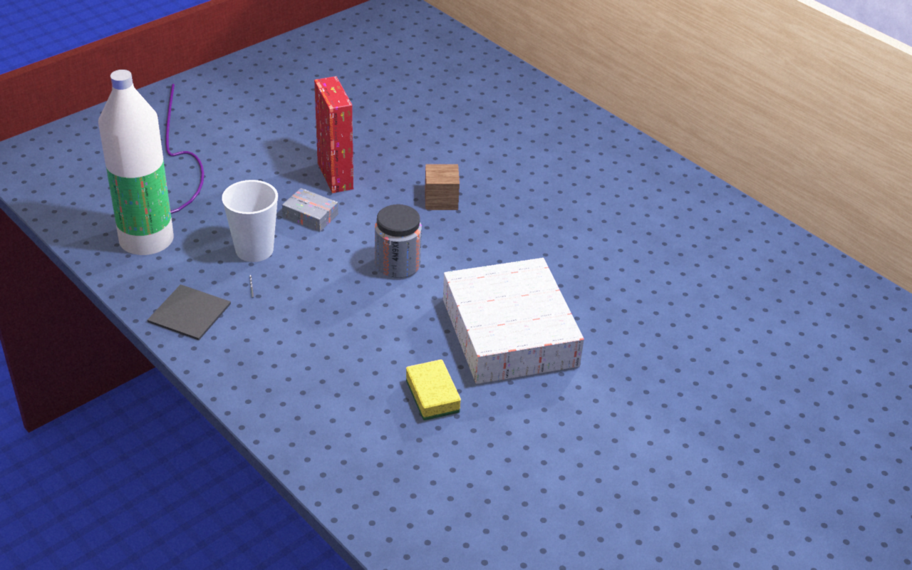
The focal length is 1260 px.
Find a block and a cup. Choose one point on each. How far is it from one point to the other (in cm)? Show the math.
Block: pixel (442, 187), depth: about 213.3 cm
Cup: pixel (251, 218), depth: about 197.0 cm
Offset across the image: about 30.1 cm
Depth offset = 213.3 - 197.0 = 16.3 cm
Straight-line distance = sqrt(offset across the image^2 + depth offset^2) = sqrt(30.1^2 + 16.3^2) = 34.2 cm
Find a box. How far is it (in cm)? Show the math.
Location: (511, 320)
Opposite edges: (454, 329), (568, 310)
Size in pixels = sqrt((568 - 454)^2 + (329 - 310)^2) = 116 px
True size: about 17.3 cm
Depth = focal length * true size / size in pixels = 1260 * 17.3 / 116 = 187.9 cm
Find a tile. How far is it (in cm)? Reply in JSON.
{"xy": [189, 312], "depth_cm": 194.0}
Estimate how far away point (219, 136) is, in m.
2.303
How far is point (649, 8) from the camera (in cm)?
222.4
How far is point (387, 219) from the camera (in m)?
1.980
